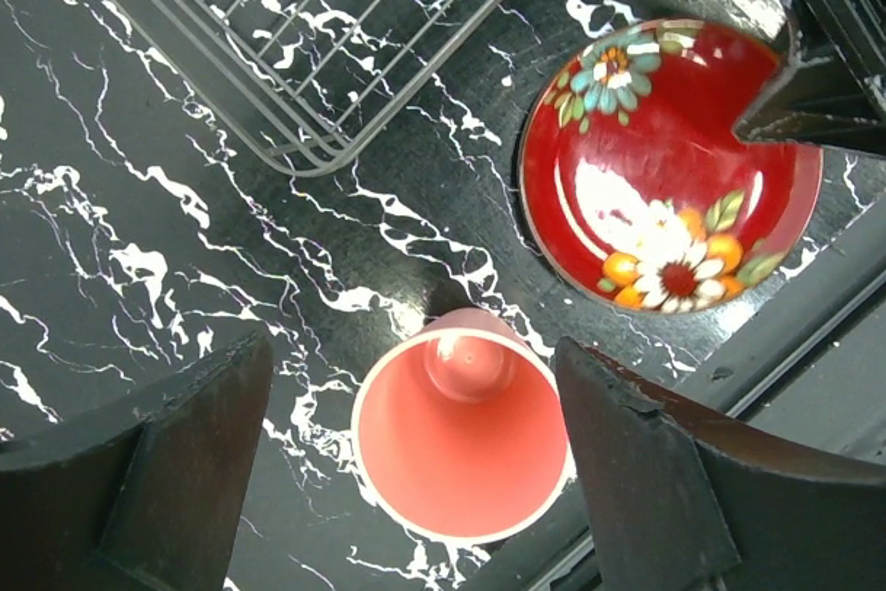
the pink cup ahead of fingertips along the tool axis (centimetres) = 4.0
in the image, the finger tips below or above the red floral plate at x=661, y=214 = below
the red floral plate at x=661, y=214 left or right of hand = right
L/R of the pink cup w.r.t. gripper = right
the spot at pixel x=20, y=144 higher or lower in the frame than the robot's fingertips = higher
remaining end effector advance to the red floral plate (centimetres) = 15.0
